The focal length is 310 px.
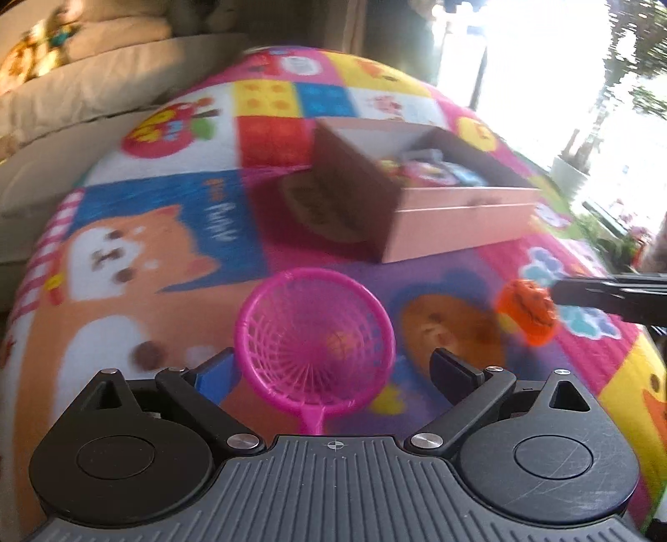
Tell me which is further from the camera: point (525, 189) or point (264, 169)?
point (264, 169)

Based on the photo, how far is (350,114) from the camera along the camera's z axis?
0.45 metres

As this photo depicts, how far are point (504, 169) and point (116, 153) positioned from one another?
1.581 ft

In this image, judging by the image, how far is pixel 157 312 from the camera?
0.599 ft

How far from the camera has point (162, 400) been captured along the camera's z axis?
0.08m

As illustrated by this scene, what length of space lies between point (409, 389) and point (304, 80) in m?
0.49

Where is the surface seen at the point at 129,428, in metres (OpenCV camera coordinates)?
(-0.049, 0.037, 0.056)

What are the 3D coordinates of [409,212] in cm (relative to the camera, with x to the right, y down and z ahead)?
(5.6, -4.6, 22.3)

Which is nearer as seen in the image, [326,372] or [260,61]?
[326,372]

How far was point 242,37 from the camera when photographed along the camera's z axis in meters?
0.89

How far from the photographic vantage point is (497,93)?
213.1 centimetres

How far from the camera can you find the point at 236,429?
0.217 feet

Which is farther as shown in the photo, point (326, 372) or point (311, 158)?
point (311, 158)

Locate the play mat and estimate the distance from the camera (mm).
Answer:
(166, 200), 287 mm

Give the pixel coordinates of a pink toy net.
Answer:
(315, 333)

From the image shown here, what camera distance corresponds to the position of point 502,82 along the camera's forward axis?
2.03 metres

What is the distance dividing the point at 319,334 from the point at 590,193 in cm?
198.1

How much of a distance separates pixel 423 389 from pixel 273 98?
0.43 metres

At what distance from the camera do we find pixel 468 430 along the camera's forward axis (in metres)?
0.06

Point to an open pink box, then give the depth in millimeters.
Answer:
(454, 217), 246 millimeters

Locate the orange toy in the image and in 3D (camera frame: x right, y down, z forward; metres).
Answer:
(527, 311), at (0.147, 0.027, 0.203)
